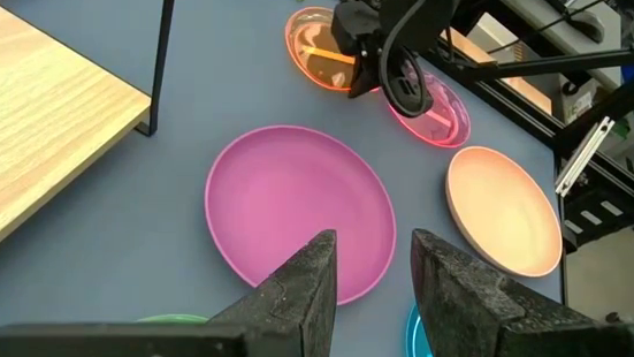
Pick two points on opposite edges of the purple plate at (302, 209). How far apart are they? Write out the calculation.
True size ≈ 19.6 cm
Edges: (205, 191), (396, 231)
Size in the image = sqrt((396 - 205)^2 + (231 - 191)^2) = 195 px
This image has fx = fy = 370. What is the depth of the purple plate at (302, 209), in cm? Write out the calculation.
Distance from the camera = focal length * true size / size in the image = 370 * 19.6 / 195 = 37.2 cm
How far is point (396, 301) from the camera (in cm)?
37.9
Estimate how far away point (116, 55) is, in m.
0.39
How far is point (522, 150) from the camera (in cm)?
65.2
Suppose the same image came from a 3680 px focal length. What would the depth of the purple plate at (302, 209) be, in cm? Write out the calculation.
Distance from the camera = focal length * true size / size in the image = 3680 * 19.6 / 195 = 369.9 cm
